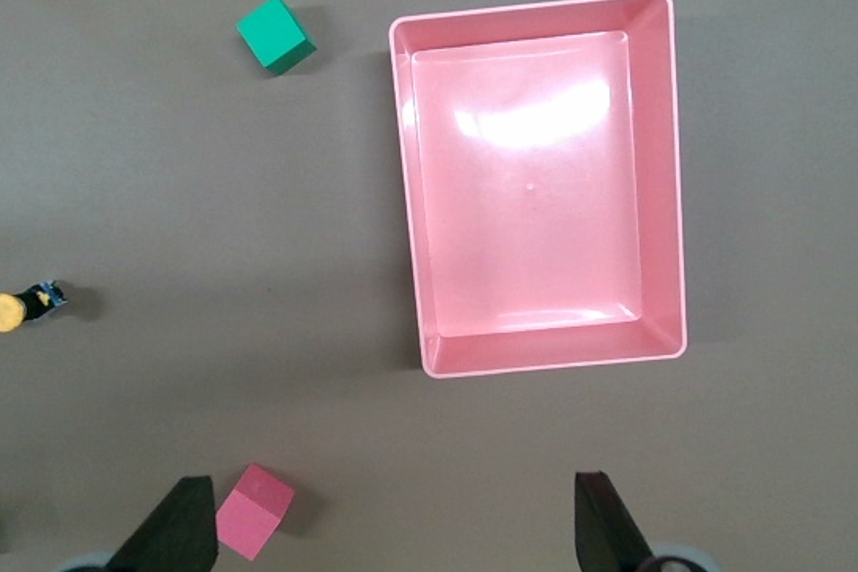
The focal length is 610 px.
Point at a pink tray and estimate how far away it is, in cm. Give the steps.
Pixel: (539, 350)
Edges: (529, 4), (562, 366)
Size in the image = √((562 - 529)² + (366 - 4)²) = 364 px
Actual size ≈ 32.6 cm
Distance from the camera = focal length × actual size / size in the image = 610 × 32.6 / 364 = 54.6 cm
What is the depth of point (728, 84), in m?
0.613
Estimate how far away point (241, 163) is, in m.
0.644
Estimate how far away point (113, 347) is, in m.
0.678
